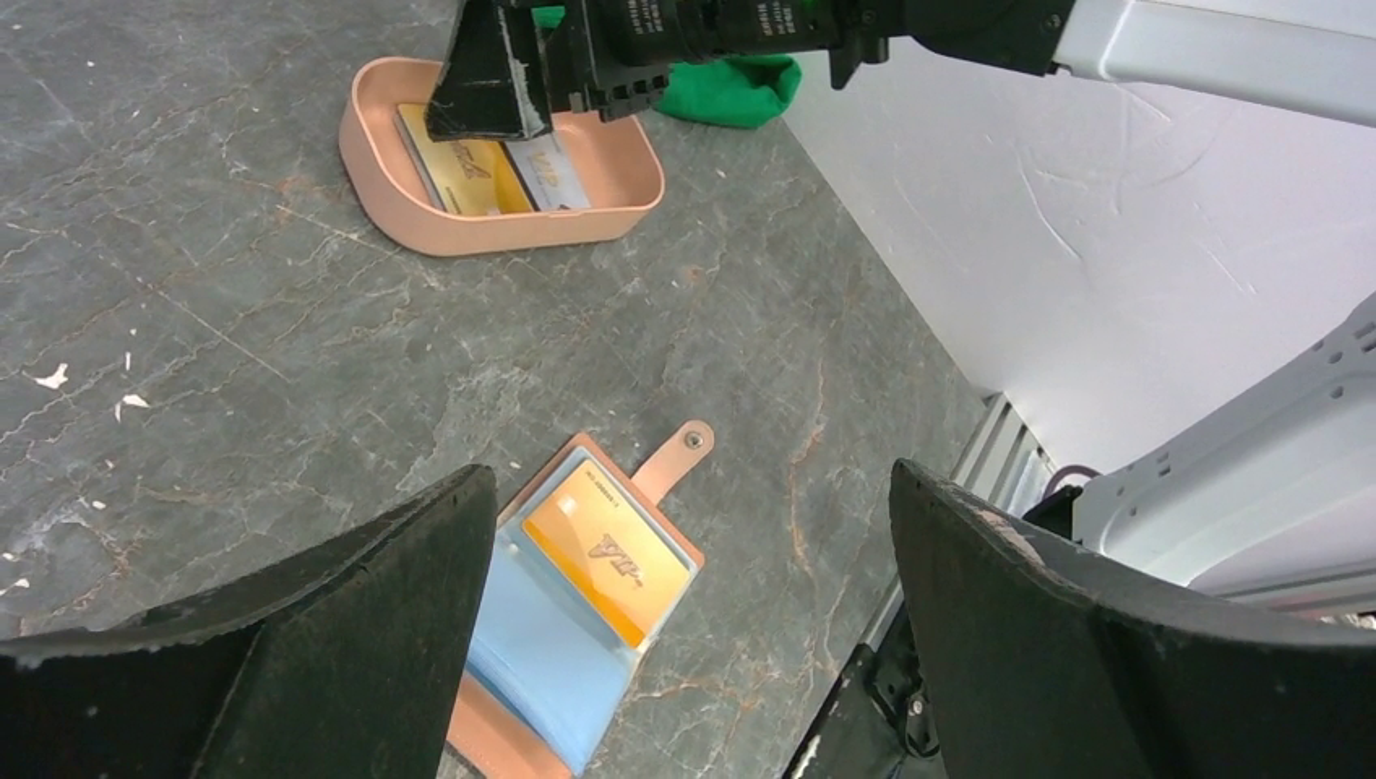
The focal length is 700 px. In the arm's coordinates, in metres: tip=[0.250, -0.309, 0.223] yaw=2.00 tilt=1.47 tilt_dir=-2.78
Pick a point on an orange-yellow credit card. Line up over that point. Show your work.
Orange-yellow credit card: pixel (589, 531)
Spot straight below the gripper: (404, 656)
Gap right in the picture ~ 0.073 m
Gap up in the picture ~ 0.068 m
Picture right, in the arm's axes = (cos(yaw), sin(yaw)) = (cos(2.00), sin(2.00)) = (-0.416, 0.909)
Picture up, in the arm's axes = (-sin(yaw), cos(yaw)) = (-0.909, -0.416)
Move = gap right * picture right + gap up * picture up = 0.073 * (-0.416, 0.909) + 0.068 * (-0.909, -0.416) = (-0.092, 0.038) m
New position = tip + move = (0.250, -0.309) + (-0.092, 0.038) = (0.158, -0.271) m
Length of the move = sqrt((-0.092)**2 + 0.038**2) = 0.100 m
Lined up before the move (within 0.02 m)? 0.100 >= 0.02, so no
